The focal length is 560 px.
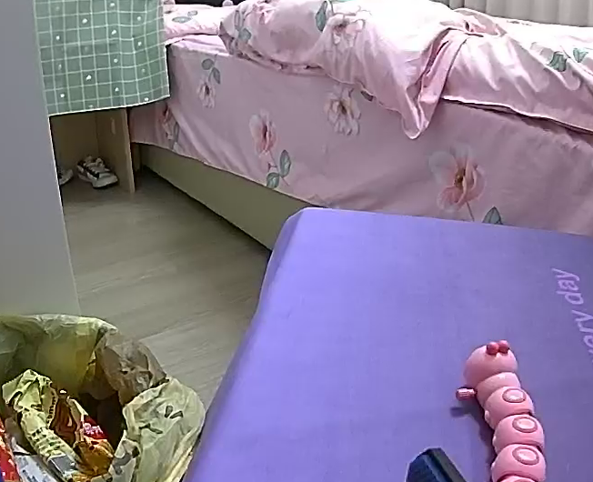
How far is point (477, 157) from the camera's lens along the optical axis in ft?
2.91

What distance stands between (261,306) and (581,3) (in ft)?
8.47

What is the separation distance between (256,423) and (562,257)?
386 mm

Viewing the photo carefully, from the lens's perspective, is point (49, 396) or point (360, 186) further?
point (360, 186)

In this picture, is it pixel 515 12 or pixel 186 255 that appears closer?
pixel 186 255

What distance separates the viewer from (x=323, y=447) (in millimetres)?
320

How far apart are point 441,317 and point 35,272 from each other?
1.087 ft

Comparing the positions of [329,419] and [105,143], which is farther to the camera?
[105,143]

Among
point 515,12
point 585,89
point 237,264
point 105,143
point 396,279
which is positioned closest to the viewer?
point 396,279

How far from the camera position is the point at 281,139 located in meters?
1.33

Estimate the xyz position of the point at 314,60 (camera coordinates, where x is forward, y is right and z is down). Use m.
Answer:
(1.067, 0.043, -0.356)

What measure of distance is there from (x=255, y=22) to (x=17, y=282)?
0.98 metres

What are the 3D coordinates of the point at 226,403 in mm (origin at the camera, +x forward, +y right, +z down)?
(356, -45, 107)

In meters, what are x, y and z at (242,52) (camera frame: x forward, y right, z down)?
(1.338, -0.121, -0.472)

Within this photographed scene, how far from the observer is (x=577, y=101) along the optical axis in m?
0.72

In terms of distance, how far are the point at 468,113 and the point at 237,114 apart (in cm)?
74.4

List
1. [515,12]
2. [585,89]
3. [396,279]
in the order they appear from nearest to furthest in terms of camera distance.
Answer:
1. [396,279]
2. [585,89]
3. [515,12]

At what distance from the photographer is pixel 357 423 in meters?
0.34

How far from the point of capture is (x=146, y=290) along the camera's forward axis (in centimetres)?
139.6

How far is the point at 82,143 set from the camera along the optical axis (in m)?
2.05

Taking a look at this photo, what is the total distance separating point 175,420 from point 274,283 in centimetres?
19.3

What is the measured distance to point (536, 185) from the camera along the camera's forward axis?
2.638 ft

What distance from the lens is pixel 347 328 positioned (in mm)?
430
